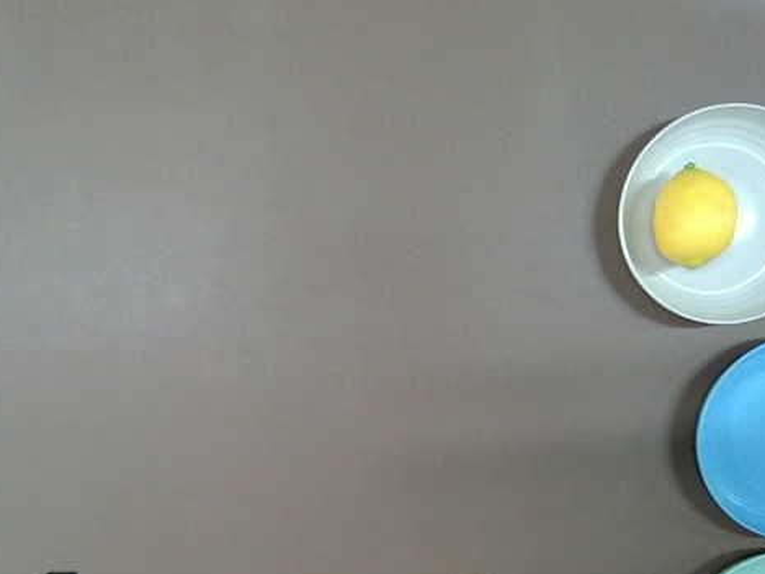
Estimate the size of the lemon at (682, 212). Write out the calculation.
True size ≈ 7.0 cm
Edge pixels: (656, 199), (732, 237)
Apparent size = √((732 − 656)² + (237 − 199)²) = 85 px
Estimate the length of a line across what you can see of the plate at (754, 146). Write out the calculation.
True size ≈ 19.7 cm
Edge pixels: (721, 105), (721, 322)
Apparent size = 322 − 105 = 217 px
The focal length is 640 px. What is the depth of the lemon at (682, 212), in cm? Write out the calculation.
Distance from the camera = focal length × true size ÷ apparent size = 640 × 7.0 ÷ 85 = 52.7 cm
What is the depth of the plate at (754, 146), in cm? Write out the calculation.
Distance from the camera = focal length × true size ÷ apparent size = 640 × 19.7 ÷ 217 = 58.1 cm
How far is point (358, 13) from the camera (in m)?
0.589
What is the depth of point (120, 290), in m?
0.617
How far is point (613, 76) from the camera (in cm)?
58.8
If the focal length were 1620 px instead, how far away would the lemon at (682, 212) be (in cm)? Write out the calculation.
Distance from the camera = focal length × true size ÷ apparent size = 1620 × 7.0 ÷ 85 = 133.4 cm
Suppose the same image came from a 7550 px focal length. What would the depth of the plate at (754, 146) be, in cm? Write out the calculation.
Distance from the camera = focal length × true size ÷ apparent size = 7550 × 19.7 ÷ 217 = 685.4 cm
